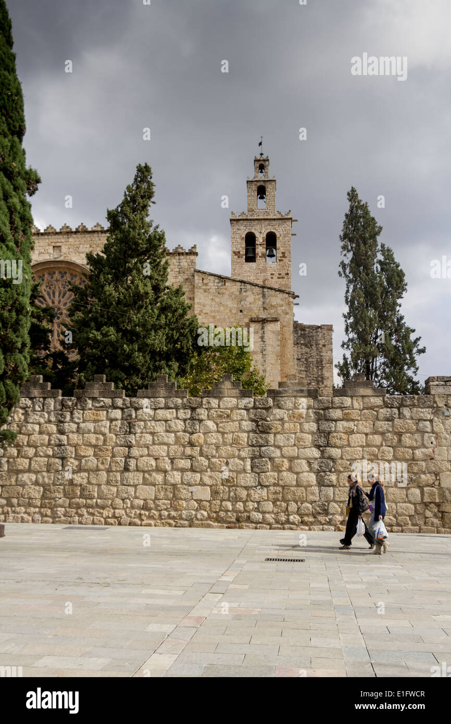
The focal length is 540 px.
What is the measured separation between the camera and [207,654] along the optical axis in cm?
357

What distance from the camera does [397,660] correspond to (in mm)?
3480

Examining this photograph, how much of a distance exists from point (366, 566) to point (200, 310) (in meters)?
22.4

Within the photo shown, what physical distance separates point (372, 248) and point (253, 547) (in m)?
26.1

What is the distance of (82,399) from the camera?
37.9 ft

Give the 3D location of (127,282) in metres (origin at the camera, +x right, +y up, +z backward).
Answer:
(-3.70, 3.01, -20.41)

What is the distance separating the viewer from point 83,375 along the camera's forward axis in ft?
55.6

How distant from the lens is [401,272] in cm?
3038

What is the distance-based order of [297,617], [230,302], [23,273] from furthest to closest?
[230,302]
[23,273]
[297,617]

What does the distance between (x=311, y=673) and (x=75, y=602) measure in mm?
2623

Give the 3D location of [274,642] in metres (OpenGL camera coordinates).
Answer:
(0.35, -2.01, -3.85)

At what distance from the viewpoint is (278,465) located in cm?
1083

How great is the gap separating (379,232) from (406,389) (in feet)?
32.2

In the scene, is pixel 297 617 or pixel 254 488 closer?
pixel 297 617

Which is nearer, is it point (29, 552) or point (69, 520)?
point (29, 552)

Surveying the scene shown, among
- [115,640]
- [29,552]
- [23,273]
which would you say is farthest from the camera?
[23,273]

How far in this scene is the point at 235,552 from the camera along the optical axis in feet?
26.3

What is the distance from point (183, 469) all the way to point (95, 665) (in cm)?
774

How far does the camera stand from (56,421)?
11578mm

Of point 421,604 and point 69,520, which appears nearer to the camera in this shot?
point 421,604

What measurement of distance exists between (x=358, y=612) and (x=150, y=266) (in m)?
17.3

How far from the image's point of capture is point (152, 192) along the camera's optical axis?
2116 cm
